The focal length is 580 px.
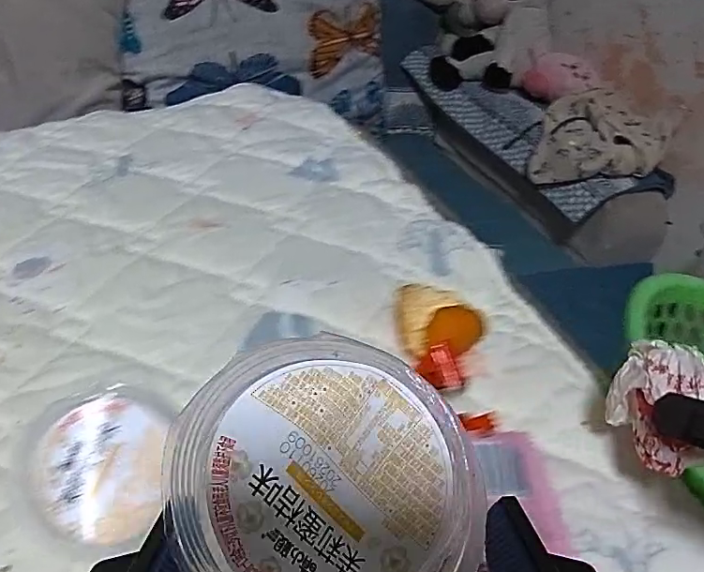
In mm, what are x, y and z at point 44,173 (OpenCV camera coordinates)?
(-226, -90, 382)

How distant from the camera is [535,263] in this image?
1.002 metres

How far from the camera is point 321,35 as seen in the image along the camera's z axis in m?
1.097

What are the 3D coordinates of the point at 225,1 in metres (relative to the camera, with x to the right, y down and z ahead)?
(-0.233, -0.547, 0.988)

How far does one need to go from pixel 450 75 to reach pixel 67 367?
120.4cm

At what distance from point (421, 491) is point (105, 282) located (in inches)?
9.72

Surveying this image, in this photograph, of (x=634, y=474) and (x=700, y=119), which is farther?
(x=700, y=119)

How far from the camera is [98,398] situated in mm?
234

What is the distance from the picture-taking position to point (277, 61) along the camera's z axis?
106.6 centimetres

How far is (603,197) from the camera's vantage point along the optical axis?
0.952 m

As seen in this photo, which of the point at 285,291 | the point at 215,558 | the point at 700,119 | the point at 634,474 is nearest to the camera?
the point at 215,558

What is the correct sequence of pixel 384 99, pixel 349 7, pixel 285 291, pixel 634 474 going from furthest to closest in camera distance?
pixel 384 99 → pixel 349 7 → pixel 285 291 → pixel 634 474

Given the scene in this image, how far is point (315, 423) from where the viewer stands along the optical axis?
10.6 cm

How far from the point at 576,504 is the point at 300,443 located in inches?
7.26

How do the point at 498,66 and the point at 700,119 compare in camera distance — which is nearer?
the point at 700,119

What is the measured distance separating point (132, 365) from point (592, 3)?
1.280m

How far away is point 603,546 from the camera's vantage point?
21.7 centimetres

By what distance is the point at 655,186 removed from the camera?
1.001 m

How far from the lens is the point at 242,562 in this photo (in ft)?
0.305

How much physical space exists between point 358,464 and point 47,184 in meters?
0.361

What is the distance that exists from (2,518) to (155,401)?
86mm

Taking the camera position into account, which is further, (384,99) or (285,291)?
(384,99)

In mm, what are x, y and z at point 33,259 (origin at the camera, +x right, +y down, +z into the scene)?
(-185, -20, 302)
